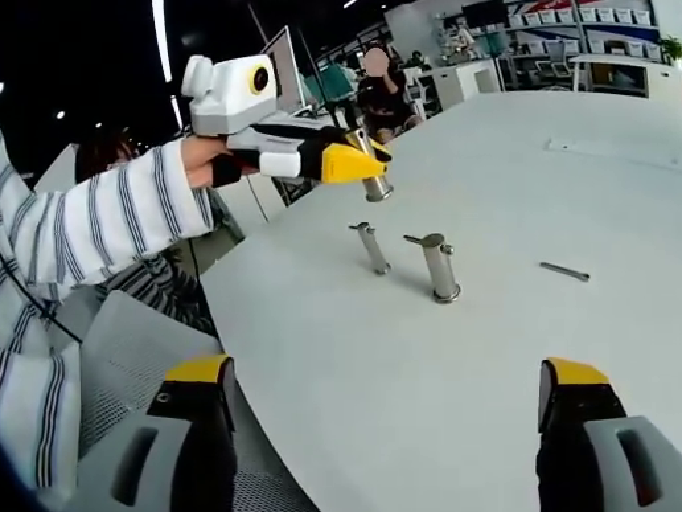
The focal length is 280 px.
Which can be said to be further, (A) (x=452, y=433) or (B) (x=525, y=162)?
(B) (x=525, y=162)

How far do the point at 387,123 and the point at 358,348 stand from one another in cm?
221.2

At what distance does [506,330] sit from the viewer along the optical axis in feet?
0.61

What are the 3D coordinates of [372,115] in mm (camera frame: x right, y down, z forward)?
(235, -1153, 2099)

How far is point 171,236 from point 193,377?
213 mm

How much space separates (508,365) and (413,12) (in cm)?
641.4

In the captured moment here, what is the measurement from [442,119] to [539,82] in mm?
4447

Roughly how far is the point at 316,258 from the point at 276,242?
0.13 m

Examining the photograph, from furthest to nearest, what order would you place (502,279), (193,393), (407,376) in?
(502,279) > (407,376) > (193,393)

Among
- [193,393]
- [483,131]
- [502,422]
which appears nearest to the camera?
[193,393]

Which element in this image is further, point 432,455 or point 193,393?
point 432,455

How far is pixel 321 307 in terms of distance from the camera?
0.31 meters

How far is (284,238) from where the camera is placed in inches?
19.52

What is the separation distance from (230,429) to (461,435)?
0.472 ft

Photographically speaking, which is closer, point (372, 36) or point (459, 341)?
point (459, 341)

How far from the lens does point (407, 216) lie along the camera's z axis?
0.38m

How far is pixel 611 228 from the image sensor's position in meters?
0.19

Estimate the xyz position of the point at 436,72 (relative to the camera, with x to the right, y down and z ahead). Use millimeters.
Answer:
(1159, -2331, 2847)

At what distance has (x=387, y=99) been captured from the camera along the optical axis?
1986mm

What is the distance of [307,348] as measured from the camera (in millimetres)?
269

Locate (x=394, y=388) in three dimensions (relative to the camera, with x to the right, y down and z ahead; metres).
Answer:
(0.039, 0.102, 0.196)

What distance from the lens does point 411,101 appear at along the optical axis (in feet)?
6.87

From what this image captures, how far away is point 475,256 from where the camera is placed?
0.874 feet
